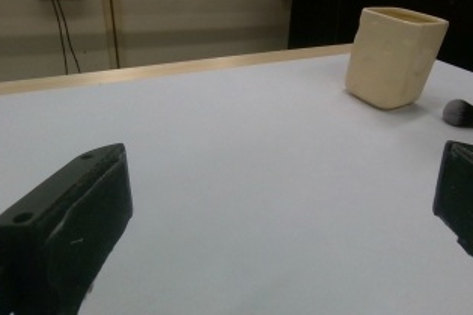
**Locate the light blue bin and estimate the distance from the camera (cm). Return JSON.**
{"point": null, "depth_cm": null}

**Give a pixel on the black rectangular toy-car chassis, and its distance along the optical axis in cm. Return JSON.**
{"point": null, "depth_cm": null}

